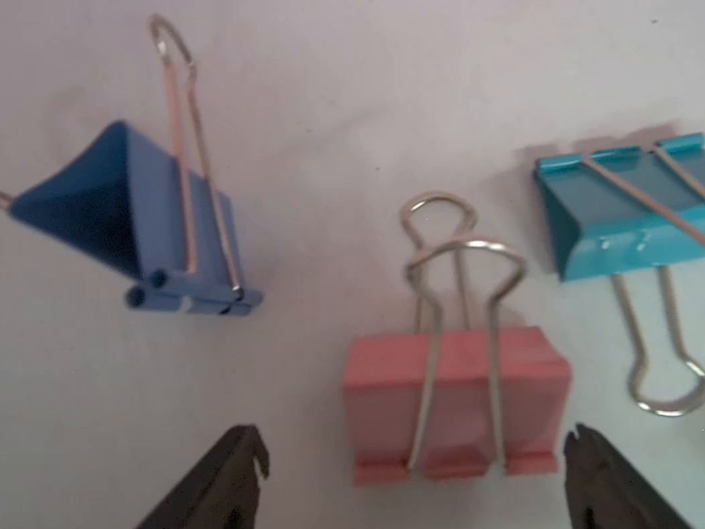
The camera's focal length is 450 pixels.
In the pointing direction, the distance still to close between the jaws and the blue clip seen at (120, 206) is 1.4 centimetres.
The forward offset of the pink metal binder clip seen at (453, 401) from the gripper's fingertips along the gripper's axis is 0.6 centimetres.
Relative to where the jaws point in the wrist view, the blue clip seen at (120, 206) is 4.8 centimetres up.
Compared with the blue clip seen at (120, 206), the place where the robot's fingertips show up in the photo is lower.
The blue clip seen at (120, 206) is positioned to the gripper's left.
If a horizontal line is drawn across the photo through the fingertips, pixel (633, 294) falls above it.
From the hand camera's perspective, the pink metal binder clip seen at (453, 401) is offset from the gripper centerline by 0.8 centimetres up.
